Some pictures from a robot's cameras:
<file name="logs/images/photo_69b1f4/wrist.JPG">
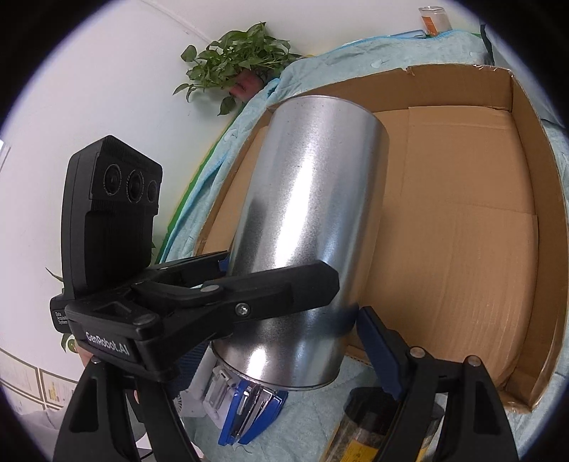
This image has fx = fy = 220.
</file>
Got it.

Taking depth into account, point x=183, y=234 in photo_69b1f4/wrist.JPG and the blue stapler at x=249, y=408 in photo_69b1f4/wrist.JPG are 44.0cm apart.
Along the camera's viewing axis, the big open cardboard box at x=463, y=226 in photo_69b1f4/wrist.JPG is 16.4cm out.
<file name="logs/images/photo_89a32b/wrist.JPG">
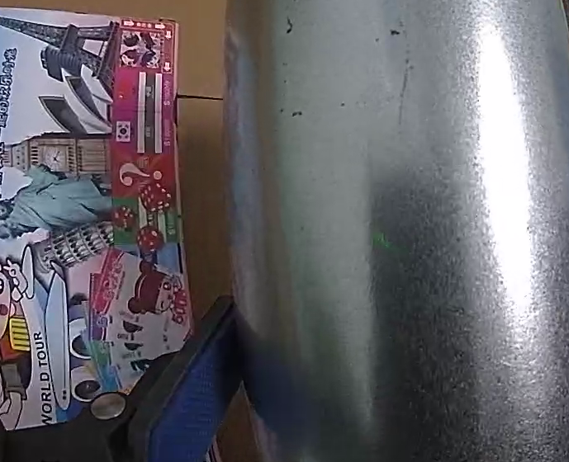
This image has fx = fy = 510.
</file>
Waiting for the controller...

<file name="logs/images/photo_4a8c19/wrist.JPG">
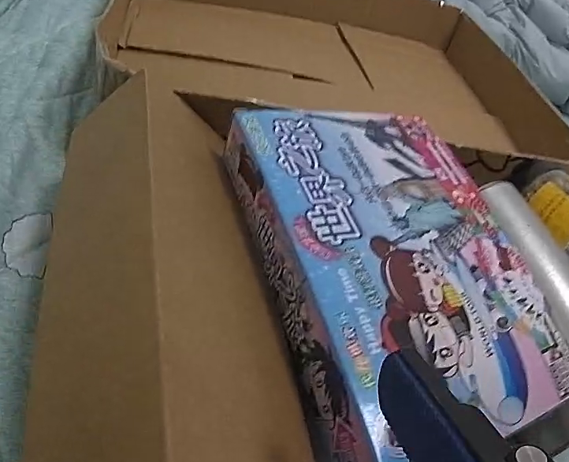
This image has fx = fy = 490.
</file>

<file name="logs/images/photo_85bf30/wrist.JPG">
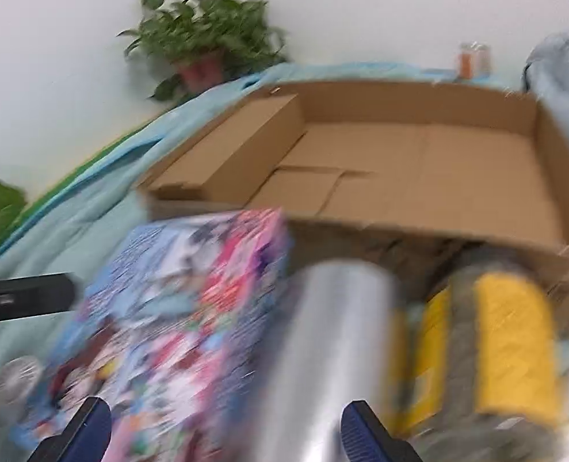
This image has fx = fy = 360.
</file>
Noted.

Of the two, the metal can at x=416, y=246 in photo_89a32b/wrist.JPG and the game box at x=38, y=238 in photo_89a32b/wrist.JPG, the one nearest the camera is the metal can.
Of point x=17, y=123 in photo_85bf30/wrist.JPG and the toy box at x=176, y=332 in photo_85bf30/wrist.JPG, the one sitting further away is point x=17, y=123 in photo_85bf30/wrist.JPG.
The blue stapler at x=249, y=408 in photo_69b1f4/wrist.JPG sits 20.9cm from the camera.
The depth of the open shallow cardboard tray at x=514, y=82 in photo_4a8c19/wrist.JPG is 54.4cm.
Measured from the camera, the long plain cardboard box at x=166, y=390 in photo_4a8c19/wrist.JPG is 12.8cm away.
